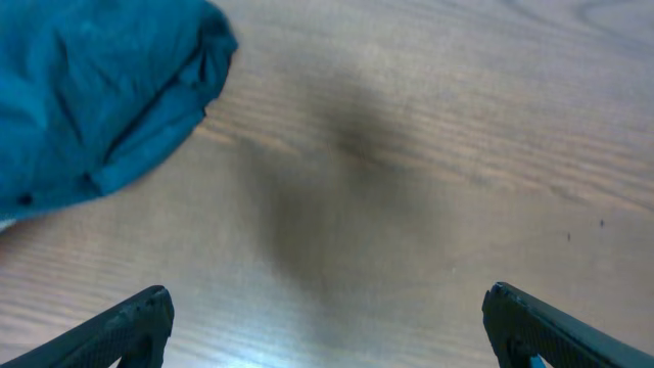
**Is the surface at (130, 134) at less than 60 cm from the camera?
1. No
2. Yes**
2

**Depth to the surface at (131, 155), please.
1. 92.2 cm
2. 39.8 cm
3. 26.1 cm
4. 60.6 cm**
3

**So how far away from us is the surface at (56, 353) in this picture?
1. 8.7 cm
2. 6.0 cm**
2

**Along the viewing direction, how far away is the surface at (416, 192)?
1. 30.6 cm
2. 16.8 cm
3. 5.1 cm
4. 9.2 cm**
1

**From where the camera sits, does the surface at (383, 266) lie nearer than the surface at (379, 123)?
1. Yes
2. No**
1

